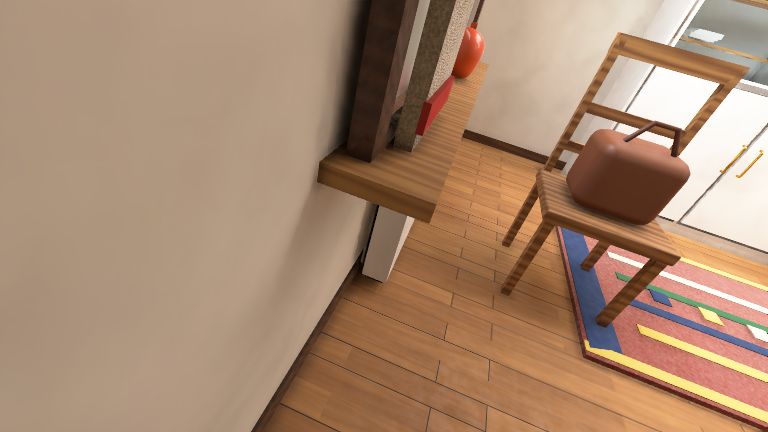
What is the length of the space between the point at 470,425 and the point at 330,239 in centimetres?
83.2

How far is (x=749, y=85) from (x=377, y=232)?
8.977 feet

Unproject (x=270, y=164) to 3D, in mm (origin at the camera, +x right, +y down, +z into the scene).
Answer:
(-175, -80, 516)

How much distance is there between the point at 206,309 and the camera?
0.491 metres

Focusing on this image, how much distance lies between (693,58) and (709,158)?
1.532 m

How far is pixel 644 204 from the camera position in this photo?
4.662 ft

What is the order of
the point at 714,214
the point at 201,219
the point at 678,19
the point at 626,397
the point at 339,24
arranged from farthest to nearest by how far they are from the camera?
the point at 714,214
the point at 678,19
the point at 626,397
the point at 339,24
the point at 201,219

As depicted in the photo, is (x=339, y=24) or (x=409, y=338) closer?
(x=339, y=24)

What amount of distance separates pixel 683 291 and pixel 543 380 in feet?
4.675

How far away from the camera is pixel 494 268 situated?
1.913m

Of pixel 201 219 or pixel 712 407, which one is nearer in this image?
pixel 201 219

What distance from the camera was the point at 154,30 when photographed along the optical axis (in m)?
0.268

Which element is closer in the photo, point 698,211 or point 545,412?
point 545,412

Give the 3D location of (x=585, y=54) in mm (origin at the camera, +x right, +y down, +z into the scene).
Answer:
(1760, -1410, 2916)

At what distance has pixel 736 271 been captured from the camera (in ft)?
8.298

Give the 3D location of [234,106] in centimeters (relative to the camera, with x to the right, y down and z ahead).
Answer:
(-17.5, -12.8, 39.1)

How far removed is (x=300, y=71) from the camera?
1.646ft

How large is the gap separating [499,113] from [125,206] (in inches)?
138.77

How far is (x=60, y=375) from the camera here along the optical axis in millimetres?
300

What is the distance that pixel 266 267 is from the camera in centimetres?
64.0

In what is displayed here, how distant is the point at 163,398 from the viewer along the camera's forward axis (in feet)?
1.536

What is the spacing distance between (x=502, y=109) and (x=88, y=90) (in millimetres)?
3541

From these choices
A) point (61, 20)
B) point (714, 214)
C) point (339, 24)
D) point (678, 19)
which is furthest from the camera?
point (714, 214)
